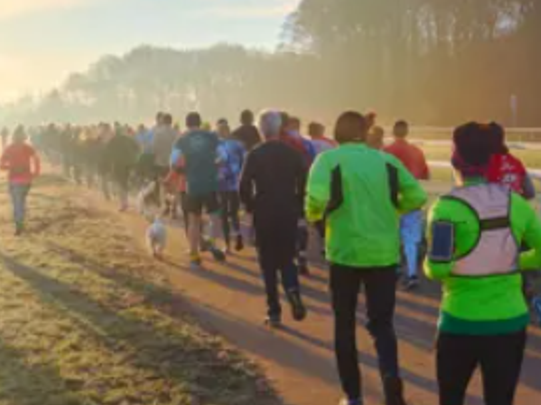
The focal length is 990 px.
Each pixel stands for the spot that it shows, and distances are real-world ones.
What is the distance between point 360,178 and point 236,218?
24.3 feet

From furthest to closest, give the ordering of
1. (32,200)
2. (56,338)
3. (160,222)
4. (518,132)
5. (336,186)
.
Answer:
(518,132) > (32,200) > (160,222) > (56,338) > (336,186)

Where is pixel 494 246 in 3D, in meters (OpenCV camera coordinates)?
(0.91, 0.18, 3.99)

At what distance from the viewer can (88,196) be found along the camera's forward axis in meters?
26.0

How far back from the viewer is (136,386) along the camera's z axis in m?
6.75

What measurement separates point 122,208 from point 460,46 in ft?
159

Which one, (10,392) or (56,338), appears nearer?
(10,392)

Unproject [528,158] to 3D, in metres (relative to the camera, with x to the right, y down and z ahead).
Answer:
(8.38, -1.43, 31.78)

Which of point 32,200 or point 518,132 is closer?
point 32,200

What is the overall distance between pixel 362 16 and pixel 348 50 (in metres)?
6.25

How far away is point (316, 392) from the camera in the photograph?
257 inches

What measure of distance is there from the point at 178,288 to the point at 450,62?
58.5 metres

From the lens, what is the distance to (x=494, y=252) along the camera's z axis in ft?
13.1

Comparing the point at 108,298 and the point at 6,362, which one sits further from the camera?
the point at 108,298

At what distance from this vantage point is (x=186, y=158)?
12.0 m

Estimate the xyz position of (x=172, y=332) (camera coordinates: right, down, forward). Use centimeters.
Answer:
(-82, 110, 850)

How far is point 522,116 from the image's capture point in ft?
188

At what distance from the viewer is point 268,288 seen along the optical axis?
8.53 meters

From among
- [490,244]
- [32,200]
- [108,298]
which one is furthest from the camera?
[32,200]

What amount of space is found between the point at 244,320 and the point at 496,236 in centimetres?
521

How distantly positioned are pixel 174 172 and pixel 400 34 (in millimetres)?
63178

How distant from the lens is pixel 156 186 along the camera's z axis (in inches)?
596

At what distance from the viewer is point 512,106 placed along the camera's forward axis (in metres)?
53.8
